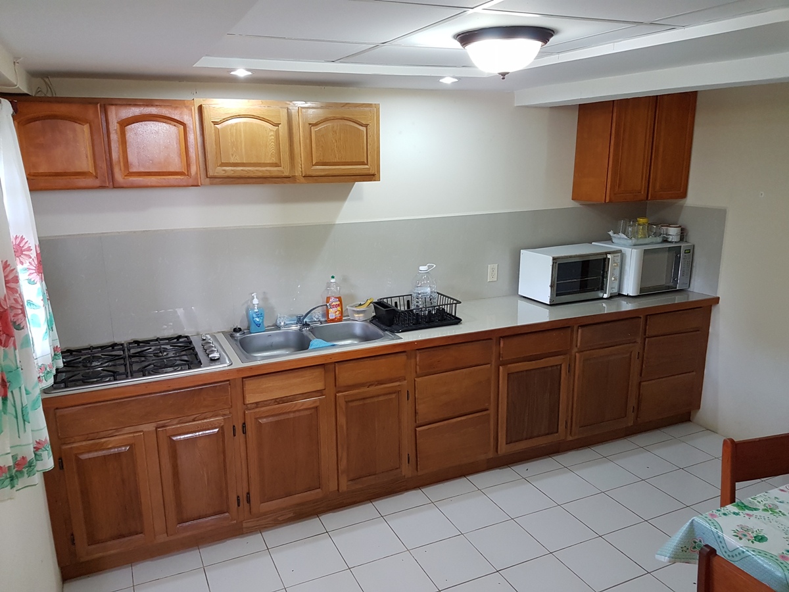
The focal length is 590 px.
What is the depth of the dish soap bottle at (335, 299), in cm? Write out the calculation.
Endpoints: (332, 276), (335, 322)
Real span ~ 26.1 cm
Span in the image = sqrt((335 - 332)**2 + (322 - 276)**2) = 46 px
Depth = focal length * real span / span in the image = 590 * 26.1 / 46 = 334.8 cm
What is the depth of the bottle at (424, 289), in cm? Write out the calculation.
Endpoints: (425, 264), (424, 310)
Real span ~ 26.3 cm
Span in the image = sqrt((425 - 424)**2 + (310 - 264)**2) = 46 px
Depth = focal length * real span / span in the image = 590 * 26.3 / 46 = 337.3 cm
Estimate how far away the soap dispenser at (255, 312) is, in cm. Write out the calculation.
Endpoints: (254, 292), (256, 332)
Real span ~ 21.7 cm
Span in the image = sqrt((256 - 254)**2 + (332 - 292)**2) = 40 px
Depth = focal length * real span / span in the image = 590 * 21.7 / 40 = 320.1 cm
